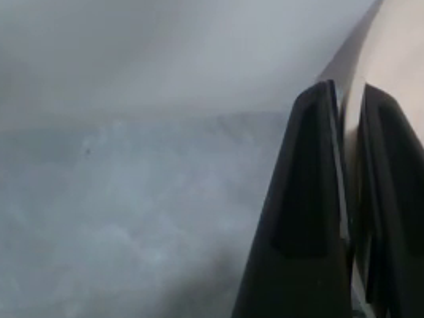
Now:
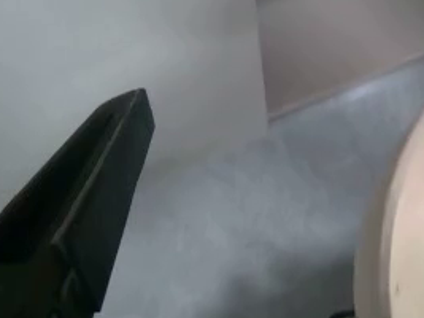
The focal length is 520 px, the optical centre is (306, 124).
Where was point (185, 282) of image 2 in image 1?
[174, 216]
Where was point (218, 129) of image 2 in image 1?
[265, 93]
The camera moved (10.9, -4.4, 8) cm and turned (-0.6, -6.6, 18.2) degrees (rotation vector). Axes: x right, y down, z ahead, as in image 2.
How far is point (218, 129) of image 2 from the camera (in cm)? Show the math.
In image 1: (265, 93)
Lens distortion: small
Corrected for the turn = (265, 93) rotated by (0.6, 6.6, -18.2) degrees = (316, 93)
Disparity in x = 316 - 218 = 98 px
Pixels from centre = 316 - 306 = 10 px
Depth = (focal length * move right - pixels from centre * move ahead) / disparity = (520 * 10.9 - 10 * 8) / 98 = (5668 - 80) / 98 = 5588 / 98 = 57.0 cm
